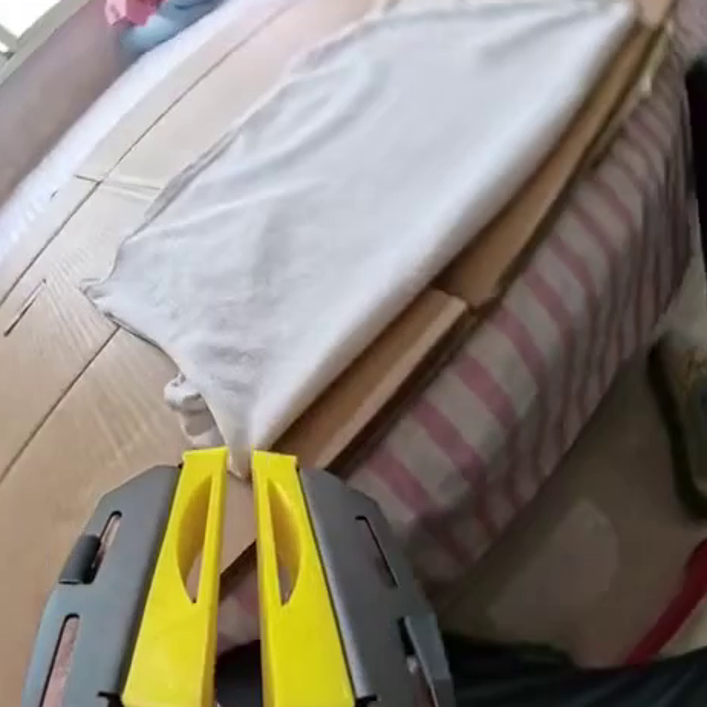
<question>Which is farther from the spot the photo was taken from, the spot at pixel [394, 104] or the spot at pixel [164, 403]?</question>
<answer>spot at pixel [394, 104]</answer>
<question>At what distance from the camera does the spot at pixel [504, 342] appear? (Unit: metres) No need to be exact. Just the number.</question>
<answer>0.35</answer>
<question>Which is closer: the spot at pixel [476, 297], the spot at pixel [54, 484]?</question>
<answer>spot at pixel [476, 297]</answer>
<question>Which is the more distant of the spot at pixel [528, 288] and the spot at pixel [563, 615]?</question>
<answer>spot at pixel [563, 615]</answer>
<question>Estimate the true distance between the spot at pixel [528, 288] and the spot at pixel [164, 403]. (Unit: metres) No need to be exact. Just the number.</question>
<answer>0.35</answer>
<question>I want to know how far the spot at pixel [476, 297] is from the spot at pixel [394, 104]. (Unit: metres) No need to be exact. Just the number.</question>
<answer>0.31</answer>
